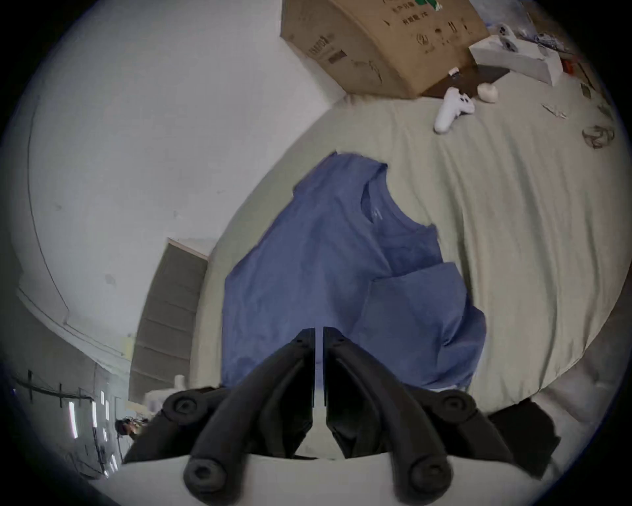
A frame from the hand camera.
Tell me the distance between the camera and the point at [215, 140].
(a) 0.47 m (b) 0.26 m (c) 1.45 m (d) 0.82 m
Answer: d
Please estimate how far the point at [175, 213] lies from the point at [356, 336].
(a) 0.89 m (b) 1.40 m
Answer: b
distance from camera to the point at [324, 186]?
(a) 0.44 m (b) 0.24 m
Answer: a
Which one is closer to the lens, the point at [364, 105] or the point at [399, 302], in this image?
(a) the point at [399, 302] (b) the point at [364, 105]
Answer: a
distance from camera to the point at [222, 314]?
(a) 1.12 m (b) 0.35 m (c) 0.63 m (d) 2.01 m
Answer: c
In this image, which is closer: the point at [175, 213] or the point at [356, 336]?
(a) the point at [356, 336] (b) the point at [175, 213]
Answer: a
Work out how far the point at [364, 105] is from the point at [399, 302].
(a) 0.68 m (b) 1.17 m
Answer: a
